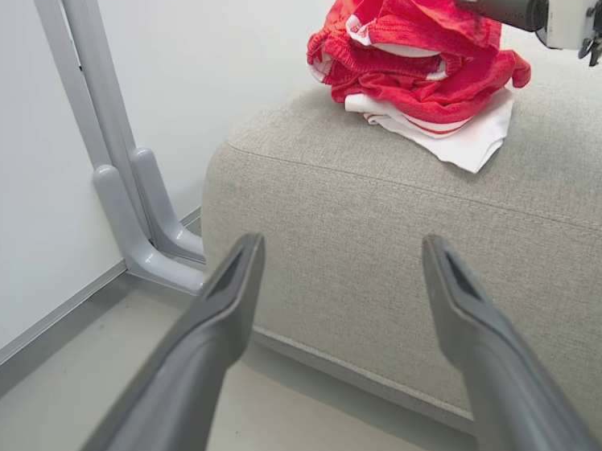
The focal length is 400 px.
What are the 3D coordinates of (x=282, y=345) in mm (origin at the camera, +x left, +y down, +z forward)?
(19, 137, 456)

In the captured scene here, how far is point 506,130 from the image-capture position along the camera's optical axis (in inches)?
12.36

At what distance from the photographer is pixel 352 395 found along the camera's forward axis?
1.632 feet

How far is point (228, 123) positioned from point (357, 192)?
0.512 meters

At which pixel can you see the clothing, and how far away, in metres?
[419,36], 0.308 metres

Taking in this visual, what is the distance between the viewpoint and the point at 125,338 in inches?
23.57

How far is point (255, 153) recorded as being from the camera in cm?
38.2

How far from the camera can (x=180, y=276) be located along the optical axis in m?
0.605

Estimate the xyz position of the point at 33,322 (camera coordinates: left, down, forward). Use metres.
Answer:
(0.343, 0.126, 0.528)

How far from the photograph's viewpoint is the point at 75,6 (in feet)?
1.580

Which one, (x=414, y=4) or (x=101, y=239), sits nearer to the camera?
(x=414, y=4)

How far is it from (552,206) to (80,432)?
0.552 metres

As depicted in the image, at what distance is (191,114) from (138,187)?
157 millimetres

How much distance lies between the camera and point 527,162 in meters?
0.295

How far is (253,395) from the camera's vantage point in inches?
19.99

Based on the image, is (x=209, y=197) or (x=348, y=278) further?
(x=209, y=197)

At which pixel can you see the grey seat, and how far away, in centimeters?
(542, 215), 26.9 centimeters

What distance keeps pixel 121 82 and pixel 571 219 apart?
55.8 centimetres

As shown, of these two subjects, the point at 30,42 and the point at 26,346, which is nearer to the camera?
the point at 30,42
